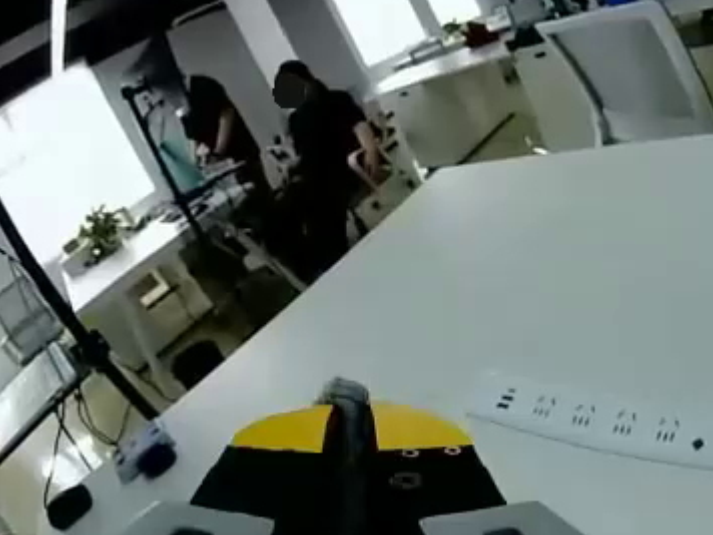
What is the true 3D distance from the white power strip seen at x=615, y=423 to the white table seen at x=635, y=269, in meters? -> 0.216 meters
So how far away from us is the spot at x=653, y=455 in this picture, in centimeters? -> 25.6 centimeters
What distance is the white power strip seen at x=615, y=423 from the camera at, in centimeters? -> 30.4 centimeters
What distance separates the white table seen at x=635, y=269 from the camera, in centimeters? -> 43.4 centimeters
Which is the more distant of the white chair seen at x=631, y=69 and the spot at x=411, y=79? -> the spot at x=411, y=79
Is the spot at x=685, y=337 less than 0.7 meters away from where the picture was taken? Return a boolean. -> true
